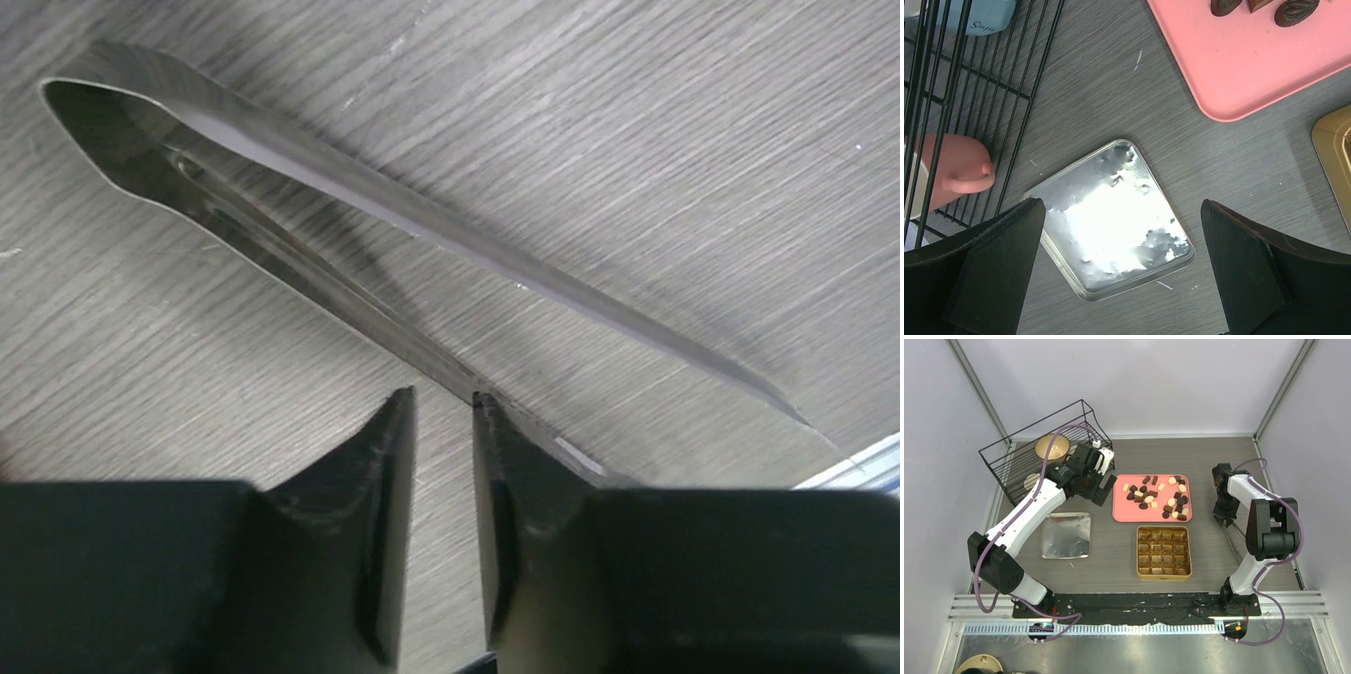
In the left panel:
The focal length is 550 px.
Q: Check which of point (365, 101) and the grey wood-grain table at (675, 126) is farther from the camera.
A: the grey wood-grain table at (675, 126)
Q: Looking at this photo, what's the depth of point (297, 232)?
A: 0.136 m
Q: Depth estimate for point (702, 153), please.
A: 0.154 m
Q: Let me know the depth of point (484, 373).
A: 0.184 m
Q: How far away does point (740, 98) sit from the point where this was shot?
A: 0.146 m
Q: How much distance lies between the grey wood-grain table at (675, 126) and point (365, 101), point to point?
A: 0.083 m
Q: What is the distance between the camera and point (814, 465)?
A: 0.296 m
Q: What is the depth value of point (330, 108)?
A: 0.120 m
